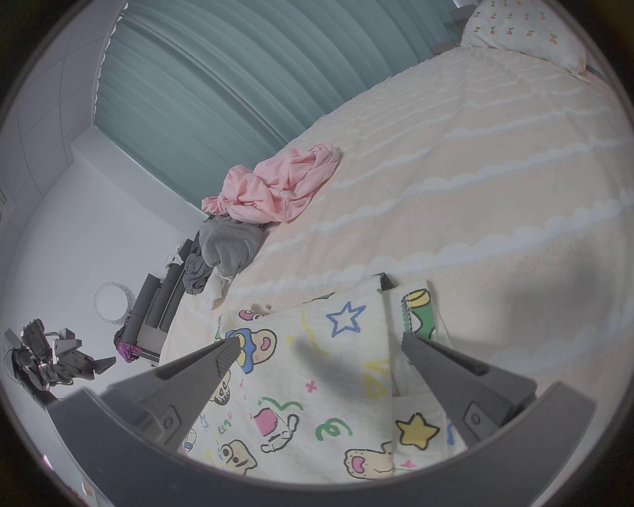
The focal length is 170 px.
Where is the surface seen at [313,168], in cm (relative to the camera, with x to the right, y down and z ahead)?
(-0.7, -16.2, 30.6)

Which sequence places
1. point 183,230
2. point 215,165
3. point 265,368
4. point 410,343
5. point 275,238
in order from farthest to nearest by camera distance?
point 183,230, point 215,165, point 275,238, point 265,368, point 410,343

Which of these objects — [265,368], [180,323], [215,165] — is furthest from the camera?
[215,165]

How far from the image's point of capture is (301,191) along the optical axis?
12.07 inches

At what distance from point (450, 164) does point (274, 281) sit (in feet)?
0.86

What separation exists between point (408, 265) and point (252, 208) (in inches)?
11.44

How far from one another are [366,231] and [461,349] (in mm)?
131

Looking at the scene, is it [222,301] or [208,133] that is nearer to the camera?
[222,301]

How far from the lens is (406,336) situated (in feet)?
0.28

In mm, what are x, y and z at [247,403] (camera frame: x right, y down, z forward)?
(-61, 133, 115)

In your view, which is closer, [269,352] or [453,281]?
[453,281]

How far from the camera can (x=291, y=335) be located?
0.390ft

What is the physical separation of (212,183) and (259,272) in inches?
78.49

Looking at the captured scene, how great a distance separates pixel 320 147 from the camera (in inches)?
13.05

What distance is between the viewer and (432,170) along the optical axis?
152 millimetres

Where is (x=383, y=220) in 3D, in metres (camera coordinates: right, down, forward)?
(0.068, -0.034, 0.167)

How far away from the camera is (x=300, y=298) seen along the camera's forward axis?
185mm

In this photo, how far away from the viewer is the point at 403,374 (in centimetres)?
7.9

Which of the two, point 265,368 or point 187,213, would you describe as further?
point 187,213

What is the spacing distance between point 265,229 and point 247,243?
0.06 m

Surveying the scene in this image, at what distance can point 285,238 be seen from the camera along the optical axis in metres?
0.29

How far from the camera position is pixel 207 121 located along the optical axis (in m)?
1.10

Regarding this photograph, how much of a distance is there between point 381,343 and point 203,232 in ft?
1.25
